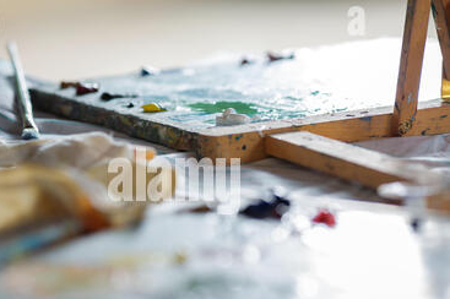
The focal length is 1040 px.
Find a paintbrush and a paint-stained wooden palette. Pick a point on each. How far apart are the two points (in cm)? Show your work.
Paintbrush: pixel (22, 94), depth ≈ 103.2 cm
Paint-stained wooden palette: pixel (267, 98), depth ≈ 98.2 cm
Gap in the image plane ≈ 23.8 cm
Depth gap = 103.2 - 98.2 = 5.0 cm
Straight-line distance = sqrt(gap in the image plane^2 + depth gap^2) = sqrt(23.8^2 + 5.0^2) = 24.3 cm
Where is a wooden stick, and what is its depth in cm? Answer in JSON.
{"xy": [342, 159], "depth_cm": 77.6}
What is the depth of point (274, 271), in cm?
59.3
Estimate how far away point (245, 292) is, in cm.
57.4
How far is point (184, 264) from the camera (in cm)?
59.4
